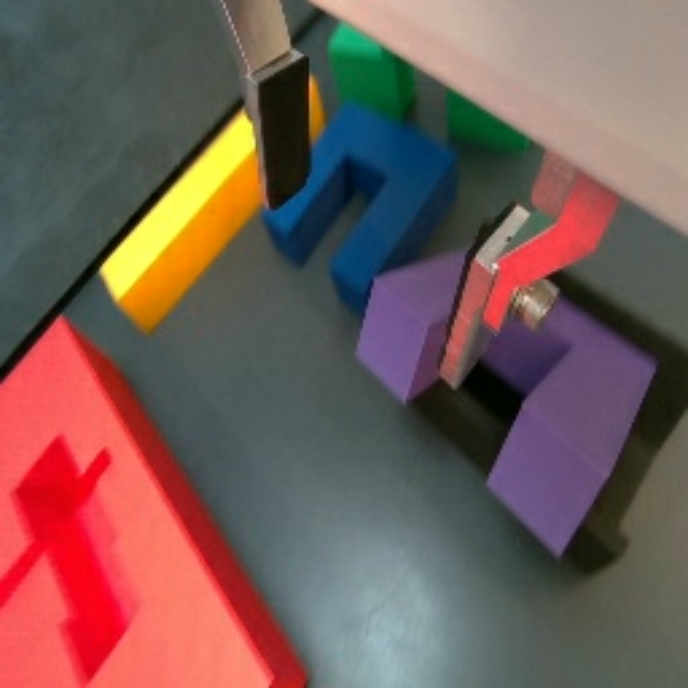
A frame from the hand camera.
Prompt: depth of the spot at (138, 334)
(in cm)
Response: about 33.3 cm

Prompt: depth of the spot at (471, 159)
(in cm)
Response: about 31.2 cm

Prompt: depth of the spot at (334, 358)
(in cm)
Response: about 27.9 cm

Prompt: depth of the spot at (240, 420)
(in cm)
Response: about 28.0 cm

